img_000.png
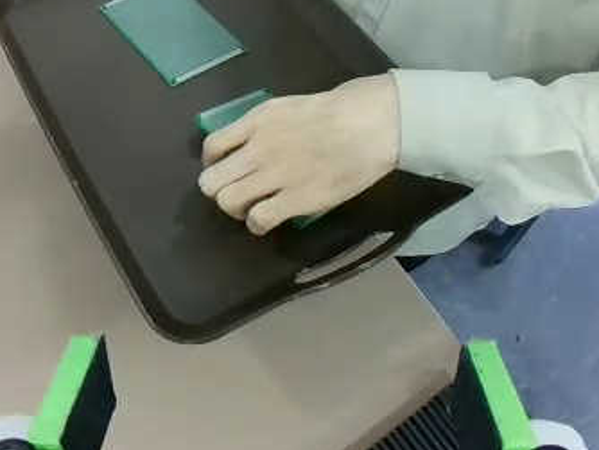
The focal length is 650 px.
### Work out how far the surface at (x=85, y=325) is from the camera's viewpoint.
About 550 millimeters

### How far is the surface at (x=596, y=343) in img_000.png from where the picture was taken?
About 1653 millimeters

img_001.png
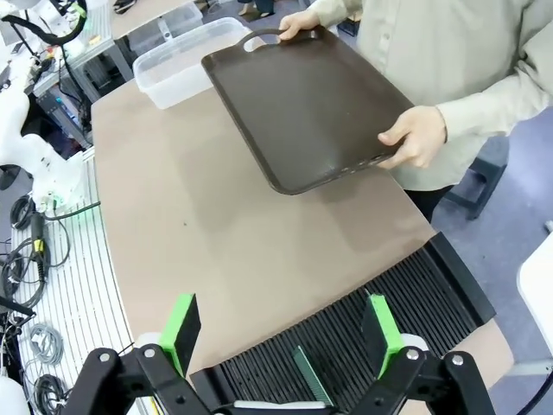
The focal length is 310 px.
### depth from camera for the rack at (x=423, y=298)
About 458 millimeters

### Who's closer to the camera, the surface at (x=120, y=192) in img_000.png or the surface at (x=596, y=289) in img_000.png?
The surface at (x=120, y=192) in img_000.png

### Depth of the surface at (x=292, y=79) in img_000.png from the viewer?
About 551 millimeters

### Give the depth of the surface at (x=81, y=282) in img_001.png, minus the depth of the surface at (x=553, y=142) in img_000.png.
310 millimeters

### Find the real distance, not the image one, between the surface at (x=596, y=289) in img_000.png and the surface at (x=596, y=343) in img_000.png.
About 165 millimeters

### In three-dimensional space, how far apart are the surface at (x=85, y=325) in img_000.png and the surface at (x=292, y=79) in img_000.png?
About 287 millimeters

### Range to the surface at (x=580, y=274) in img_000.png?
About 1739 millimeters

